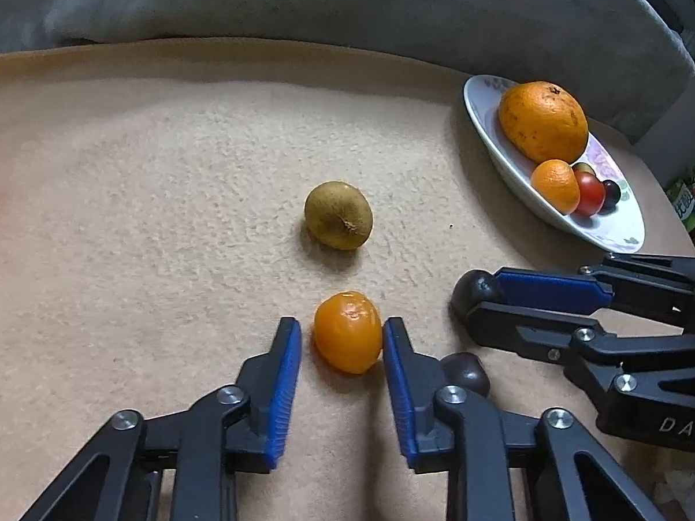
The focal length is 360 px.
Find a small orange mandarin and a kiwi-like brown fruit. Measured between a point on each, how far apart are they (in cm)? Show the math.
Small orange mandarin: at (347, 323), depth ≈ 11.5 cm
Kiwi-like brown fruit: at (337, 214), depth ≈ 13.6 cm
Difference across the image ≈ 3.7 cm
Depth difference = 13.6 - 11.5 = 2.1 cm
Total distance = √(difference across the image² + depth difference²) = √(3.7² + 2.1²) = 4.3 cm
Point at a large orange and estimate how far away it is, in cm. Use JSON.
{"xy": [543, 119], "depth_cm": 20.4}
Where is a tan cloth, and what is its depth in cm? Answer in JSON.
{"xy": [132, 250], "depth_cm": 12.3}
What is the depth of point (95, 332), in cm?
10.1
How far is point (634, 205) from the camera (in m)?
0.219
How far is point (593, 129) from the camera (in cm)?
32.5
